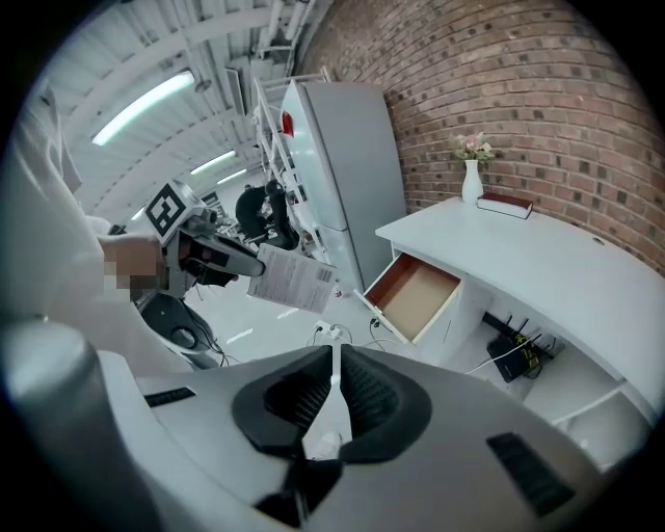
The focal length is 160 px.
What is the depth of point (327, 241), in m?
1.369
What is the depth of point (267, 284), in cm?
23.4
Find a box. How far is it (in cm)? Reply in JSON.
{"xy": [293, 282], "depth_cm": 24.3}
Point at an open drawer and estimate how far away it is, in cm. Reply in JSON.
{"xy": [416, 296], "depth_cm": 62.9}
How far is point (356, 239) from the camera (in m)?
1.053
